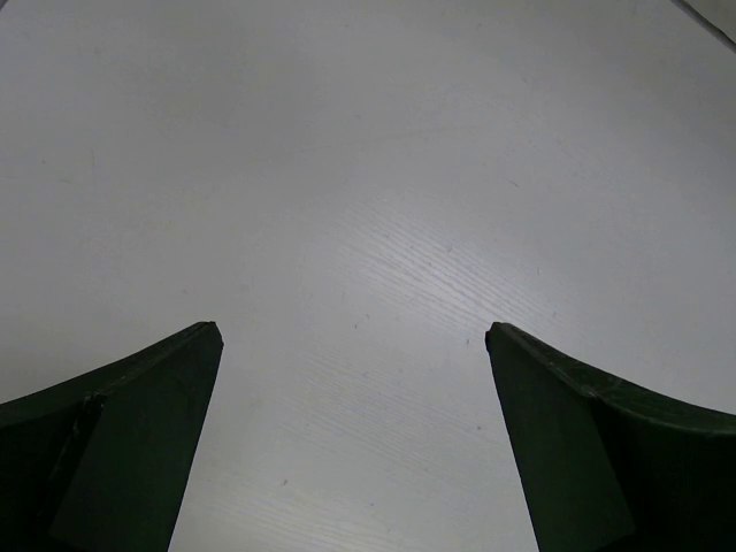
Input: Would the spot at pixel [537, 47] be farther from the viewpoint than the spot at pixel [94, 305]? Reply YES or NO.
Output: YES
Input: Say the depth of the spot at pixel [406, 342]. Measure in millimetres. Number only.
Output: 364
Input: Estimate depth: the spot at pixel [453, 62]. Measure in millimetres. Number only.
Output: 394
